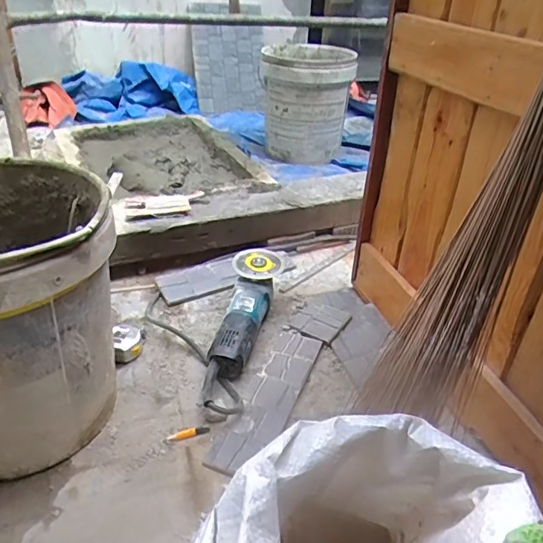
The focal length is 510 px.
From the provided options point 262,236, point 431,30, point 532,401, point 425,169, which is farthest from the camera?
point 262,236

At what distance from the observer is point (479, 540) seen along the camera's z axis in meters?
0.33

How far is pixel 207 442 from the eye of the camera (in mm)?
703

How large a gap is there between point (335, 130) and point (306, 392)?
1.08 m

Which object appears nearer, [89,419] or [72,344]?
[72,344]

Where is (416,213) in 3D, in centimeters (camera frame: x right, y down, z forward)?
(24.2, -9.8, 84.6)

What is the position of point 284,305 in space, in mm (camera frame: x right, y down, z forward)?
(26, 67, 995)

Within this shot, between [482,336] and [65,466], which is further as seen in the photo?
[65,466]

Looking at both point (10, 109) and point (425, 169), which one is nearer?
point (425, 169)

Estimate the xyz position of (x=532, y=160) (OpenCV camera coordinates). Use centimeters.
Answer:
(27.4, -11.6, 52.9)

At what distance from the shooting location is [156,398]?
2.521ft

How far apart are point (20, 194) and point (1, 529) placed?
1.415 feet

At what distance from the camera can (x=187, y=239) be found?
1.04 metres

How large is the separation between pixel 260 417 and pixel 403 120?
1.707ft

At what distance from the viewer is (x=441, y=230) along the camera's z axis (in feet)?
2.67

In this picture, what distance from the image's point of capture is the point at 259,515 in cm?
38.3

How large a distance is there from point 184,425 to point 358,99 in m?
1.91

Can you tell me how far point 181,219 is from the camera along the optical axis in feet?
3.37

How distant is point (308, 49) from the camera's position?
168.0cm

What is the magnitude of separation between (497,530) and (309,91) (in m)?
1.39

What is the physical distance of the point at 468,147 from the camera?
0.72 m

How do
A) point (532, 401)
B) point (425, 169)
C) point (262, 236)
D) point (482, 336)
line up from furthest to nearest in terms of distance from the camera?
point (262, 236), point (425, 169), point (532, 401), point (482, 336)

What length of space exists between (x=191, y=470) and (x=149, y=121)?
1.32m
